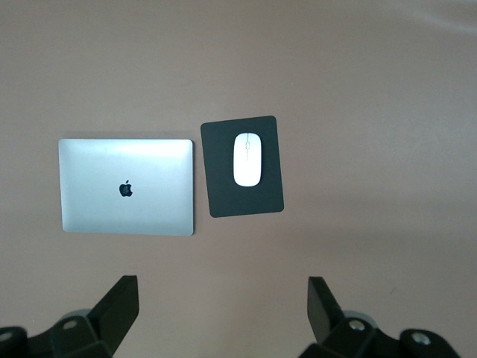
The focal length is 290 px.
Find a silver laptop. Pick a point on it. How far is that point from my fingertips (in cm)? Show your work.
Where the fingertips would meet: at (222, 291), depth ≈ 16.4 cm
Silver laptop: at (124, 186), depth ≈ 64.2 cm
Ahead = object depth − fingertip depth = 64.2 − 16.4 = 47.8 cm
Right of the fingertips ≈ -24.8 cm
Down from the fingertips ≈ -5.4 cm
Total distance = √(ahead² + right² + down²) = √(47.8² + (-24.8)² + (-5.4)²) = 54.1 cm
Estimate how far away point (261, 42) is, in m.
0.61
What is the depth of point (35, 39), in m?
0.63
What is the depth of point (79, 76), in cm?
63.3
